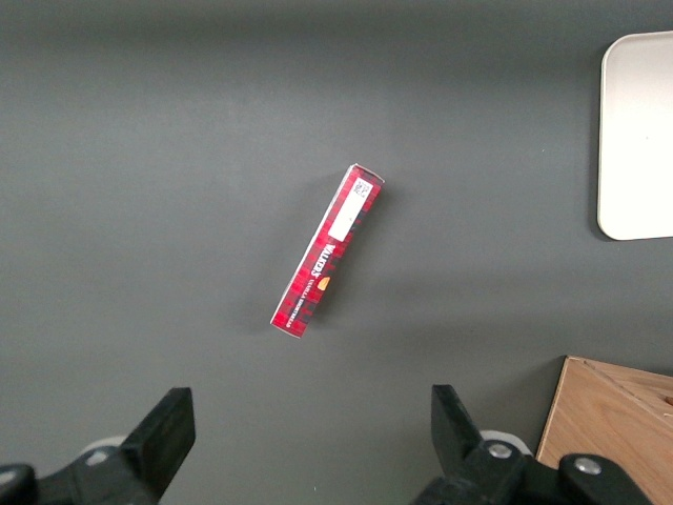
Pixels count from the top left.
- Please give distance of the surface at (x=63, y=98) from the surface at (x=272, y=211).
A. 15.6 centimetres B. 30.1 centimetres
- B. 30.1 centimetres
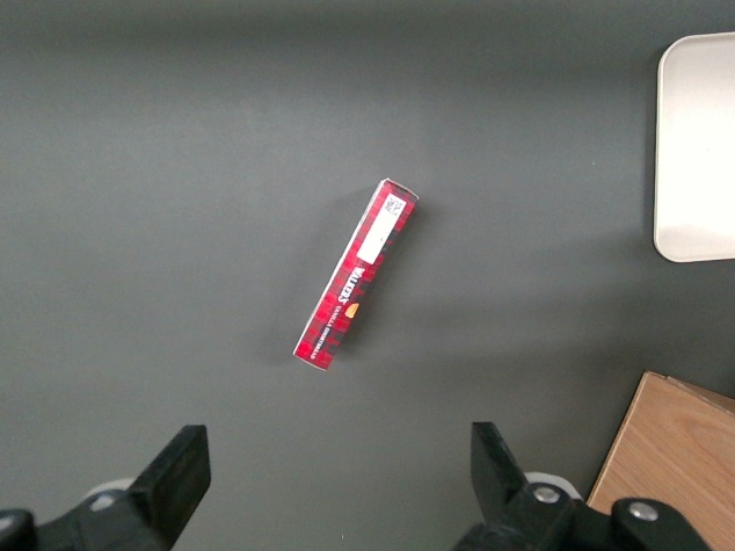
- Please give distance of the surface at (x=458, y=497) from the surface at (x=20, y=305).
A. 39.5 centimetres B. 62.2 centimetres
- B. 62.2 centimetres
